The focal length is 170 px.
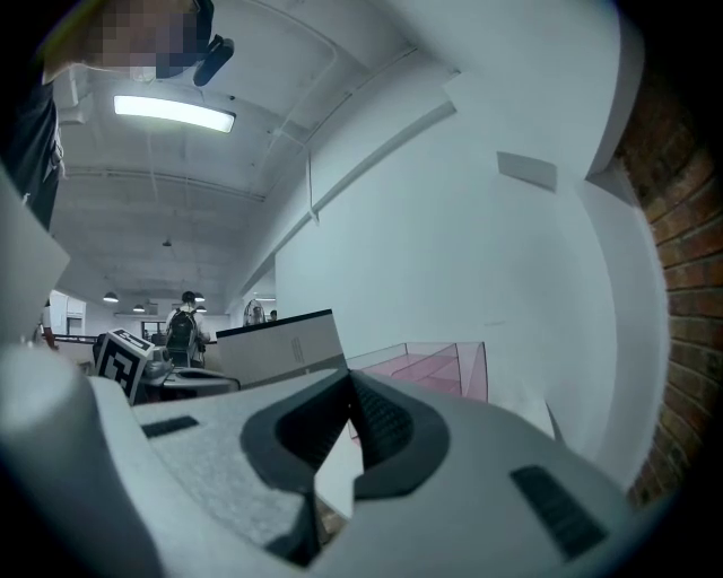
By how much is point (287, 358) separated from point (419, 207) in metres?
0.806

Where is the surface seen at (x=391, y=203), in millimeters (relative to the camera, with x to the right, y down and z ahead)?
(177, -454, 855)

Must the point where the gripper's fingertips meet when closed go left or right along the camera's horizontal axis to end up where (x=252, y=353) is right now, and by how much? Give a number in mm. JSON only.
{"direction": "left", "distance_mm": 160}

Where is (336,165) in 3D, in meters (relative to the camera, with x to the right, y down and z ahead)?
(-0.171, -0.940, 1.138)

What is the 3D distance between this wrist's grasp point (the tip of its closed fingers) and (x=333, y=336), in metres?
0.231

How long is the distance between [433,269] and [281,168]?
2.473 metres

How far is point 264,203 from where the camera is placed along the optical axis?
2.422 m

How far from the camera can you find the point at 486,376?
0.396 m

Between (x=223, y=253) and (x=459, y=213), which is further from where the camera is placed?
(x=223, y=253)

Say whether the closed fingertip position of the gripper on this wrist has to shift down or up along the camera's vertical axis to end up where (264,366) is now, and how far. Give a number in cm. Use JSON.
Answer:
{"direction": "down", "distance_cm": 7.3}

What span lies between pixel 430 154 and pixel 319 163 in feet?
3.485

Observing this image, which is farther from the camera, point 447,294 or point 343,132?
point 343,132

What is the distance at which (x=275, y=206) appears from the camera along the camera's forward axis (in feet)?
6.799

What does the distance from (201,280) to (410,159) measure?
6037mm

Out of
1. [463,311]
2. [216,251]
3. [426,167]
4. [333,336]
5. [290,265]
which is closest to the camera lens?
[333,336]

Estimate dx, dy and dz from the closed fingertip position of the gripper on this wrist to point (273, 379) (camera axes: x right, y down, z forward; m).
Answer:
(-0.129, 0.096, 0.134)

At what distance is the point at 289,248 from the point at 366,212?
1.056m

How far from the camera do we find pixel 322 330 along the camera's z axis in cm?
32.1

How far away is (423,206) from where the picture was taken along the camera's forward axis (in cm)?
73.1

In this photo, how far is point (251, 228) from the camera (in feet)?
9.523

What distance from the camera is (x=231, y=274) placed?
14.257 feet

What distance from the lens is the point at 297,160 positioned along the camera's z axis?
5.590ft

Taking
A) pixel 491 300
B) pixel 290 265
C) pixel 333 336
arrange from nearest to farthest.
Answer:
pixel 333 336, pixel 491 300, pixel 290 265

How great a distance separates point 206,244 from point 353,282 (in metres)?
4.167

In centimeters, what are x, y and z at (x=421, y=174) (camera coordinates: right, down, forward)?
(31.6, -56.7, 73.0)

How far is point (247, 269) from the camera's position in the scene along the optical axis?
9.517 ft

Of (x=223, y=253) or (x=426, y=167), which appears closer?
(x=426, y=167)
